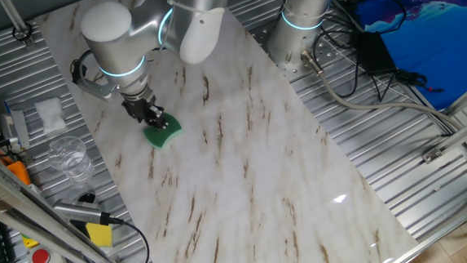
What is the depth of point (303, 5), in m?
1.007
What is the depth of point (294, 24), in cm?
107.5
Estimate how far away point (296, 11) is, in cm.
103.5
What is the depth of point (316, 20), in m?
1.062
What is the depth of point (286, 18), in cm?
108.5
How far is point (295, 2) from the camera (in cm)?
101.7
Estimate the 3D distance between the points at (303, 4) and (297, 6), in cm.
2.1
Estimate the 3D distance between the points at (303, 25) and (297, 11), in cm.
5.3
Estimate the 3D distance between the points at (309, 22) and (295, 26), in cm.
4.1
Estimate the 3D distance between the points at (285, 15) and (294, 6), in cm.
5.6
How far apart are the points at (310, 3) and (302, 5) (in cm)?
2.0
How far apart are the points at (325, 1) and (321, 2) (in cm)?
1.4
